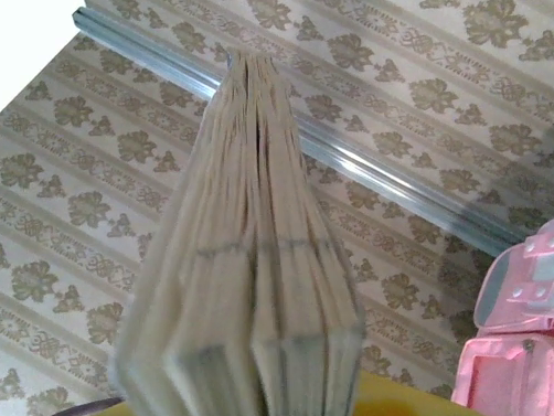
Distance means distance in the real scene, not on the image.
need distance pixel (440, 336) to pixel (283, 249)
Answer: Pixel (283, 249) lies at a distance from pixel (440, 336) of about 0.777 meters.
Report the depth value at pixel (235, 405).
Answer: The estimated depth of pixel (235, 405) from the camera is 0.051 meters.
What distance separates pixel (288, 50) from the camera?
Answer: Pixel (288, 50) is at a depth of 0.688 meters.
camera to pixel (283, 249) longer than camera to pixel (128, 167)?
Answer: No
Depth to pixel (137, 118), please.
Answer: The camera is separated from pixel (137, 118) by 0.793 meters.
